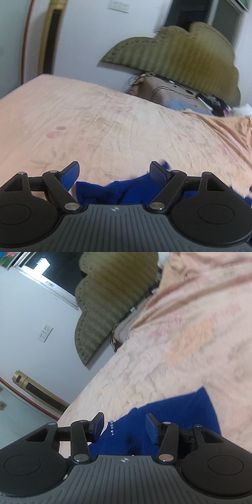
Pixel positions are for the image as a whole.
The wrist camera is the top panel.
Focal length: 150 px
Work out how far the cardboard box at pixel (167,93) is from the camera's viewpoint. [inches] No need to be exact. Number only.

38

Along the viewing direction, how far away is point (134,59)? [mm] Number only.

1197

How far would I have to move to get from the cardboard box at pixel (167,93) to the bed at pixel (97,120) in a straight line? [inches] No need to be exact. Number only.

28

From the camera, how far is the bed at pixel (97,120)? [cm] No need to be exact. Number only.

38

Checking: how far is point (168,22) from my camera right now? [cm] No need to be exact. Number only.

110

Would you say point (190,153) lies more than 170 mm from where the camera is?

Yes

